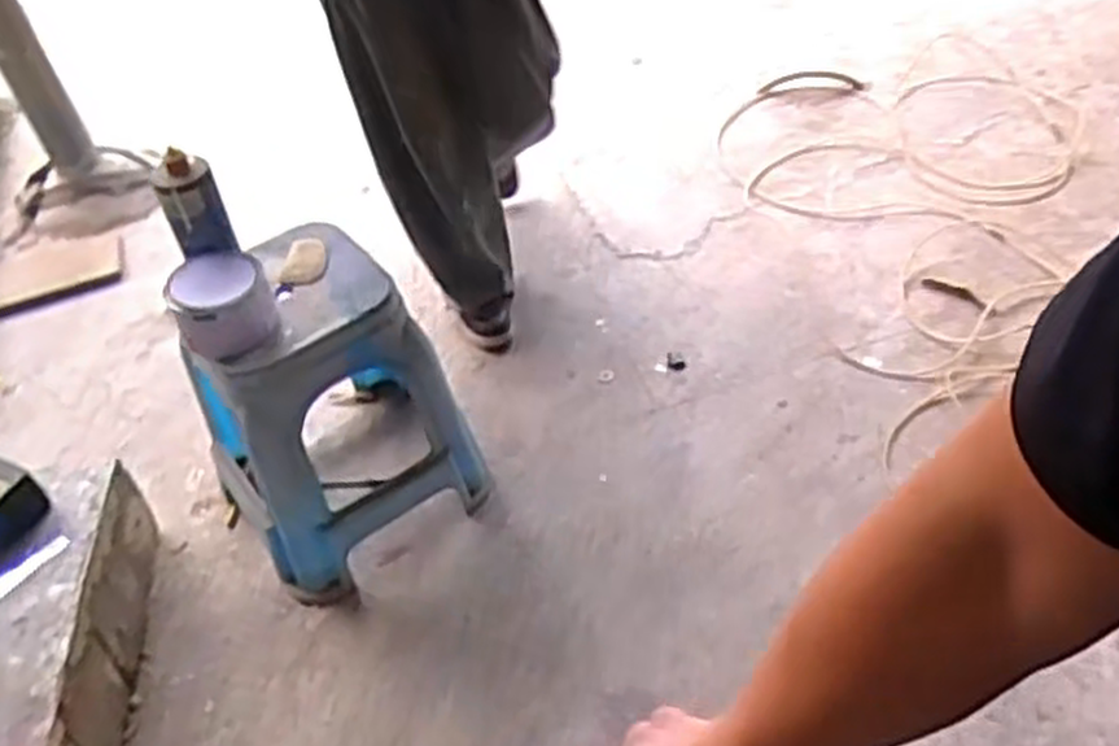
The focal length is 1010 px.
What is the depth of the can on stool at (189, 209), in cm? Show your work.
Edge pixels: (169, 146), (210, 253)
Real size across the view ≈ 17.1 cm
Size in pixels = sqrt((210 - 169)^2 + (253 - 146)^2) = 115 px
Distance from the camera = focal length * real size / size in pixels = 1010 * 17.1 / 115 = 150.2 cm
